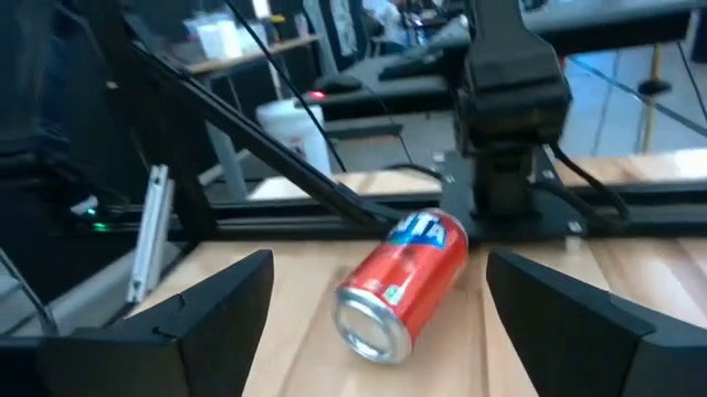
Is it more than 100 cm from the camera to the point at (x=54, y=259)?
yes

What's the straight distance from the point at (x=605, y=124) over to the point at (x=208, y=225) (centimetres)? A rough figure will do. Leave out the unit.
296

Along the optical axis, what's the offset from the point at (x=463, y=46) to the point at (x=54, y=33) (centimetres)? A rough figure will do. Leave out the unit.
-16

